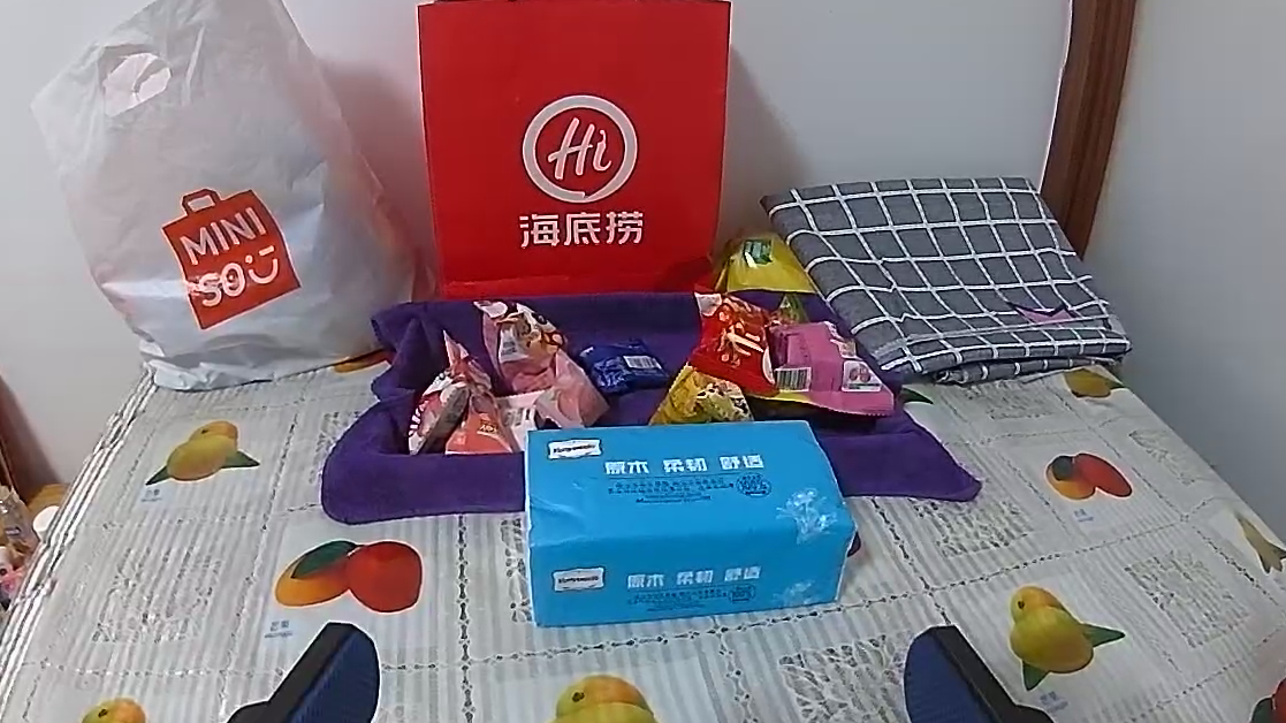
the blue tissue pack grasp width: 3.8 inches
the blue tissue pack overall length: 5.9 inches
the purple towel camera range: 16.2 inches
